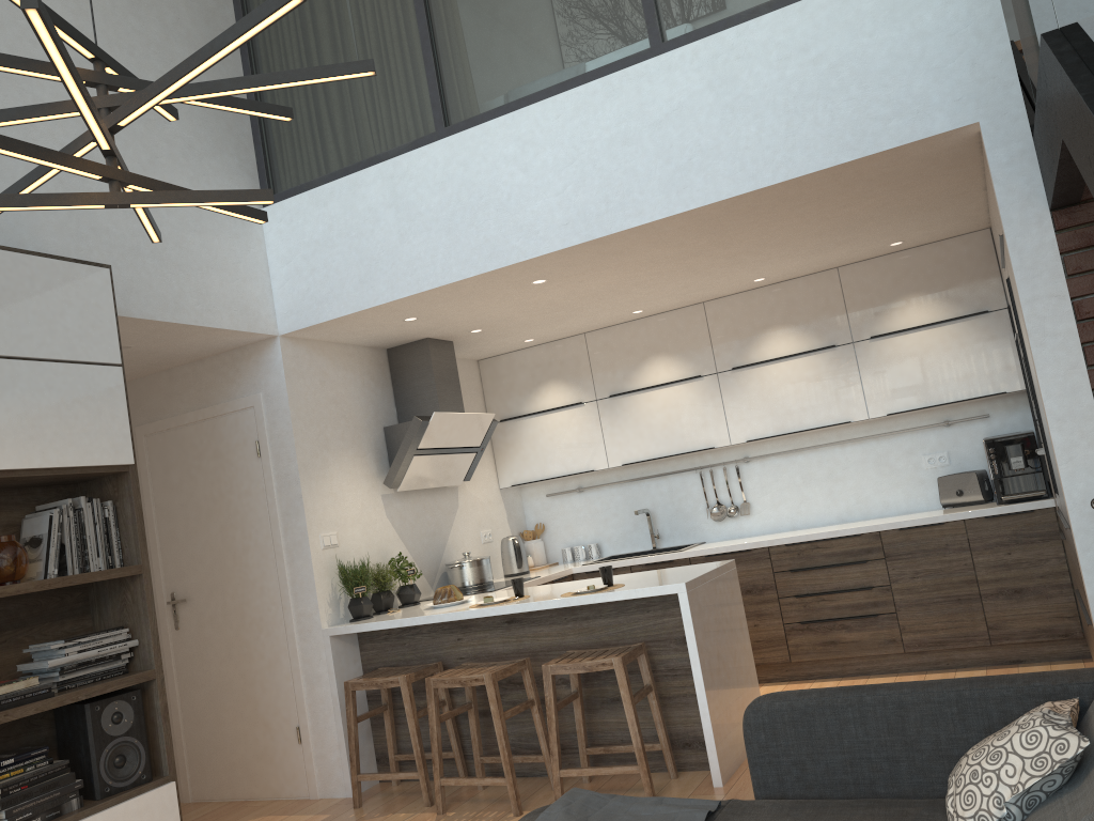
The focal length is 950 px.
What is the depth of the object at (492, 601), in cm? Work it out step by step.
Edge pixels: (474, 604), (514, 598)
Actual span ≈ 19.7 cm
Apparent span = √((514 - 474)² + (604 - 598)²) = 40 px
Distance = focal length · actual span / apparent span = 950 · 19.7 / 40 = 467.9 cm
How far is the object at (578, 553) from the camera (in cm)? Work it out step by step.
Edge pixels: (561, 557), (600, 551)
Actual span ≈ 27.9 cm
Apparent span = √((600 - 561)² + (557 - 551)²) = 39 px
Distance = focal length · actual span / apparent span = 950 · 27.9 / 39 = 679.6 cm
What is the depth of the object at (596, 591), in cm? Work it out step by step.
Edge pixels: (561, 594), (624, 585)
Actual span ≈ 29.7 cm
Apparent span = √((624 - 561)² + (594 - 585)²) = 64 px
Distance = focal length · actual span / apparent span = 950 · 29.7 / 64 = 440.9 cm
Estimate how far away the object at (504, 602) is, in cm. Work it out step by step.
Edge pixels: (472, 603), (531, 601)
Actual span ≈ 29.1 cm
Apparent span = √((531 - 472)² + (603 - 601)²) = 59 px
Distance = focal length · actual span / apparent span = 950 · 29.1 / 59 = 468.6 cm
